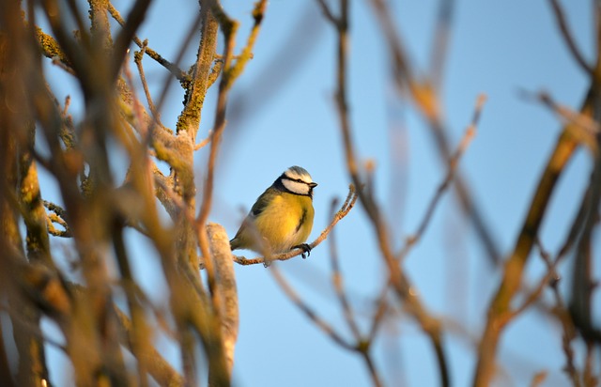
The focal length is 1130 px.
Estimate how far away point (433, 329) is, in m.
0.418
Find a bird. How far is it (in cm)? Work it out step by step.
Location: (280, 216)
Opposite edges: (254, 250), (310, 175)
Apparent span = √((310 - 254)² + (250 - 175)²) = 94 px
Real span ≈ 7.9 cm
Distance from the camera = focal length · real span / apparent span = 1130 · 7.9 / 94 = 95.0 cm
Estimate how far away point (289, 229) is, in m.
0.939
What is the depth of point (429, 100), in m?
0.422
